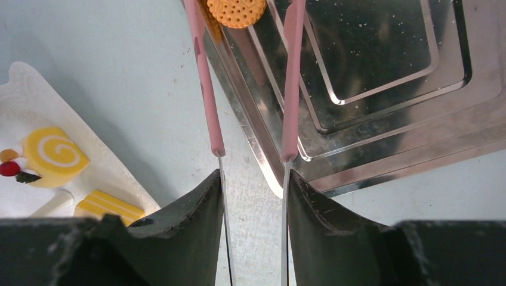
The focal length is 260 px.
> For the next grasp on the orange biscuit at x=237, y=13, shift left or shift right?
left
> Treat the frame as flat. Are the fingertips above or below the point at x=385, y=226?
Above
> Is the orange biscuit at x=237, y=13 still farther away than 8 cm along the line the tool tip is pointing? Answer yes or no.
Yes
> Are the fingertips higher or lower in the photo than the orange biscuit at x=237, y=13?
Lower
